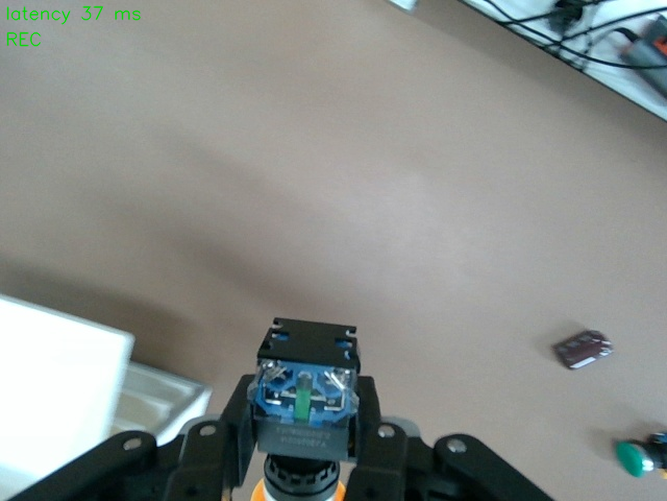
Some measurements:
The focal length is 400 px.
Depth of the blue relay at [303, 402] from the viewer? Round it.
Estimated at 13 centimeters.
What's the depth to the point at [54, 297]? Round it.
About 52 centimeters from the camera.
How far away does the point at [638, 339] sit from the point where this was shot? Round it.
I'd estimate 49 centimeters.
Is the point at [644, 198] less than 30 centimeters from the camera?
No
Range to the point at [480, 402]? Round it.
Maybe 50 centimeters.
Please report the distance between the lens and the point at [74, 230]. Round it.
It's about 51 centimeters away.
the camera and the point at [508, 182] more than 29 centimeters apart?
Yes
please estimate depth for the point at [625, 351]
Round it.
Depth: 49 centimeters.
